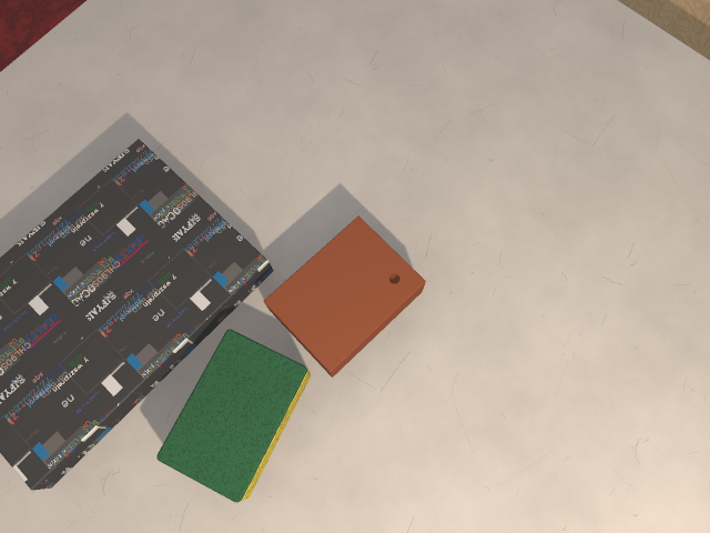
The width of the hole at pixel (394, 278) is 7mm.
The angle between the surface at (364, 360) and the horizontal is 0°.
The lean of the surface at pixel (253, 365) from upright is 90°.
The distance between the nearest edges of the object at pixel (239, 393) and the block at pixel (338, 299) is 9mm.
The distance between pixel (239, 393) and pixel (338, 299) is 87mm.
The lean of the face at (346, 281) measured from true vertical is 90°.
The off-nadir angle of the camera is 17°.
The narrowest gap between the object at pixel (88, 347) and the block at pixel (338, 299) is 18mm.
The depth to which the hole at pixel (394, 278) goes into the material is 4mm.
